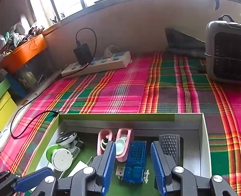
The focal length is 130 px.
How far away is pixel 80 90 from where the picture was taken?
356 mm

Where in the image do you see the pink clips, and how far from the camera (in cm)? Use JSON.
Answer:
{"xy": [125, 139], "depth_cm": 16.5}

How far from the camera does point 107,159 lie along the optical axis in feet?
0.292

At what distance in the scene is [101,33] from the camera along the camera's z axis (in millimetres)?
443

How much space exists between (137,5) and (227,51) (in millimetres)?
306

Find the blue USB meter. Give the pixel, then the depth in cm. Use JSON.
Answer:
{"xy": [135, 162], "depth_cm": 14.1}

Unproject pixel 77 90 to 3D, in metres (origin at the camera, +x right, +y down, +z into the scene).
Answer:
(-0.123, -0.023, 0.360)

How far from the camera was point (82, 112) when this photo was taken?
273 mm

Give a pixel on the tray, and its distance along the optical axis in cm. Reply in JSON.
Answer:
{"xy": [204, 146], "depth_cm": 11.9}

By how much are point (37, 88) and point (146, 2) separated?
543 mm

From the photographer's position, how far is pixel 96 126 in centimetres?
21.4

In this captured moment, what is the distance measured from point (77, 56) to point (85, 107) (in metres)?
0.227

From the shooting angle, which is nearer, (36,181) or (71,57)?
(36,181)

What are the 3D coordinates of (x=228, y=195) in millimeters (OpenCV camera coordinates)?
(60, 53, 39)

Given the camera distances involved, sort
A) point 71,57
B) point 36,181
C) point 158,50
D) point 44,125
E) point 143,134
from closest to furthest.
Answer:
1. point 36,181
2. point 143,134
3. point 44,125
4. point 158,50
5. point 71,57

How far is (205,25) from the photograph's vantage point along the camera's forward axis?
0.996 ft

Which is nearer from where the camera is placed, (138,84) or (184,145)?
(184,145)

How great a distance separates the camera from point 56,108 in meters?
0.322

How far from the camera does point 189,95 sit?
0.727 ft

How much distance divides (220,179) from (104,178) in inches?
3.00
